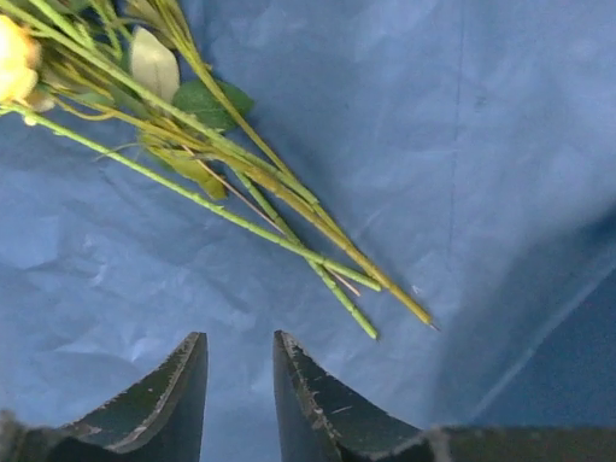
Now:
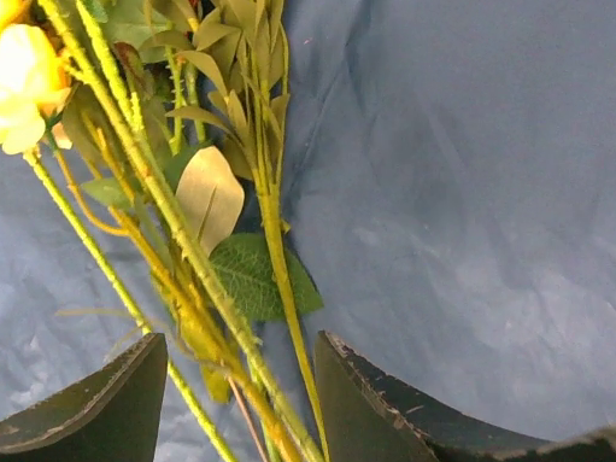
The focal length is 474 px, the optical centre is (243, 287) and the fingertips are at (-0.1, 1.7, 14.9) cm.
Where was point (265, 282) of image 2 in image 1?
[214, 108]
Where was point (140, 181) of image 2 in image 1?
[107, 78]
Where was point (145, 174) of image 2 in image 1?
[109, 70]
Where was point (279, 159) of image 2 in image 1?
[185, 25]
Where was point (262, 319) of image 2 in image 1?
[222, 130]
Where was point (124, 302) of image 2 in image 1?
[133, 168]
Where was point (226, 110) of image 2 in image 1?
[139, 12]
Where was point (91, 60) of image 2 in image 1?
[43, 21]
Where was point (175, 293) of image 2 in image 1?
[158, 129]
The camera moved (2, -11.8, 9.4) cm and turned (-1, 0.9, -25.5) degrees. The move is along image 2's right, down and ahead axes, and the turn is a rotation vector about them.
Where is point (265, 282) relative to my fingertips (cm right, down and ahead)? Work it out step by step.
In image 1: (214, 108)
Lens distortion: small
With the camera's turn undone = (214, 108) rotated by (1, -0.9, 25.5) degrees = (289, 102)
Disparity in y = 102 − 282 = -180 px
Pixels from centre = 102 − 287 = -185 px
Depth = (focal length × move down − pixels from centre × move ahead) ÷ disparity = (474 × (-11.8) − (-185) × 9.4) ÷ (-180) = (-5593.2 − (-1739)) ÷ (-180) = -3854.2 ÷ (-180) = 21.4 cm
Right of the camera = (x − centre x) × depth ÷ focal length = (265 − 243) × 21.4 ÷ 474 = 1.0 cm
Down from the camera = (y − centre y) × depth ÷ focal length = (282 − 287) × 21.4 ÷ 474 = -0.2 cm
From the fingertips = (right, down, depth) − fingertips = (1.0, -0.2, 21.4) − (-0.1, 1.7, 14.9) = (1.1, -1.9, 6.5) cm
Between the fingers? no
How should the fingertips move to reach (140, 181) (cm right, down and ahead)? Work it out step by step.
In image 1: (107, 78)
Lens distortion: small
With the camera's turn undone = (107, 78) rotated by (1, -0.9, 25.5) degrees = (204, 27)
Disparity in y = 27 − 181 = -154 px
Pixels from centre = 27 − 287 = -260 px
Depth = (focal length × move down − pixels from centre × move ahead) ÷ disparity = (474 × (-11.8) − (-260) × 9.4) ÷ (-154) = (-5593.2 − (-2444)) ÷ (-154) = -3149.2 ÷ (-154) = 20.4 cm
Right of the camera = (x − centre x) × depth ÷ focal length = (140 − 243) × 20.4 ÷ 474 = -4.4 cm
Down from the camera = (y − centre y) × depth ÷ focal length = (181 − 287) × 20.4 ÷ 474 = -4.6 cm
From the fingertips = (right, down, depth) − fingertips = (-4.4, -4.6, 20.4) − (-0.1, 1.7, 14.9) = (-4.3, -6.3, 5.5) cm
Between the fingers? no
